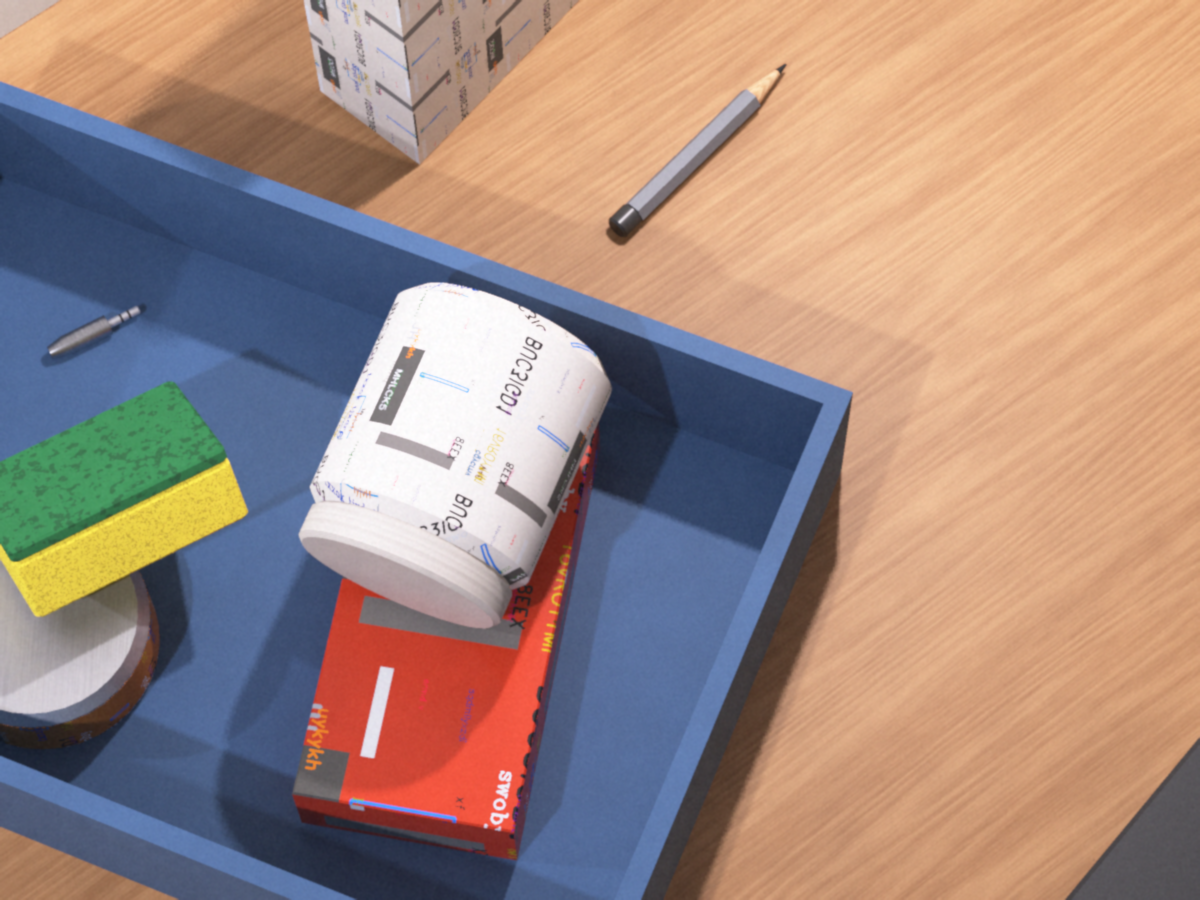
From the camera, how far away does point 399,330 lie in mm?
1153

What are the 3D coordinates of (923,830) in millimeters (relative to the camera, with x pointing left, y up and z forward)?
(-123, -145, 1202)

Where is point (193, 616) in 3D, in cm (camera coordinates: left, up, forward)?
(15.9, -6.5, 123.7)

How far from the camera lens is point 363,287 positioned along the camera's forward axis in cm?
126.8

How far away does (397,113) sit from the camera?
1.292m

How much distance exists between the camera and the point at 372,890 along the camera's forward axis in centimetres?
119.2

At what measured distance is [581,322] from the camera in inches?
47.79

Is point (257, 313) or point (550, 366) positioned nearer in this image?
point (550, 366)

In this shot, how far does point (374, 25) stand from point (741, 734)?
1.023 feet

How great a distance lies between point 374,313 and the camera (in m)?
1.287

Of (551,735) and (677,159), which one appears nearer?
(551,735)

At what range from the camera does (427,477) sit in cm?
112.3

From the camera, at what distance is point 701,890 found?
3.915 feet

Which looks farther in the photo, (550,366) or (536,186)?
(536,186)

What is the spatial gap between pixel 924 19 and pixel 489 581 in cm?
36.0

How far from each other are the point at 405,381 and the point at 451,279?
9.9 cm

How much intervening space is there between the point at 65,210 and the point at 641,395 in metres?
0.257
